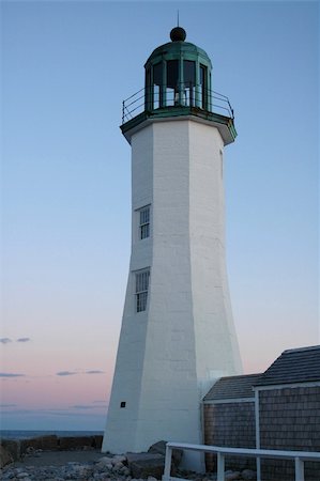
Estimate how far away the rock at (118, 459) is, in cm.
1864.1
